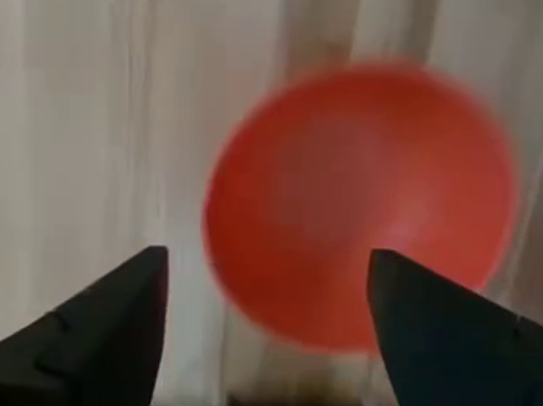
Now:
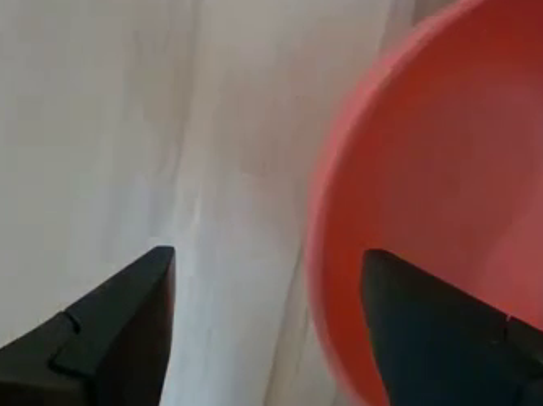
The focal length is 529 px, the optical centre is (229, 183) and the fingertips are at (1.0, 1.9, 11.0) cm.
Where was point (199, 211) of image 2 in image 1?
[163, 197]
